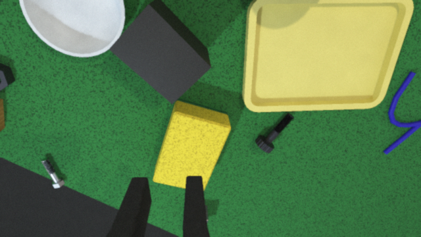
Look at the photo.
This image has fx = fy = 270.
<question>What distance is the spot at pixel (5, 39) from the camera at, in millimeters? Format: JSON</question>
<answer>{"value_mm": 265}</answer>
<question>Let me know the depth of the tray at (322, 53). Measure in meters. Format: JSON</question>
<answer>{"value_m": 0.288}</answer>
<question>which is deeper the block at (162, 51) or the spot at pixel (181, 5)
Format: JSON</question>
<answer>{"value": "spot at pixel (181, 5)"}</answer>
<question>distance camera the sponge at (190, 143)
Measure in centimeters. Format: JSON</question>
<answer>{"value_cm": 29.3}</answer>
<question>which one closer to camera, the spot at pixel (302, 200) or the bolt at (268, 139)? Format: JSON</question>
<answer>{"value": "bolt at (268, 139)"}</answer>
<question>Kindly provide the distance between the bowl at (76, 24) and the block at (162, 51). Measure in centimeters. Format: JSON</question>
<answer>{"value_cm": 10.8}</answer>
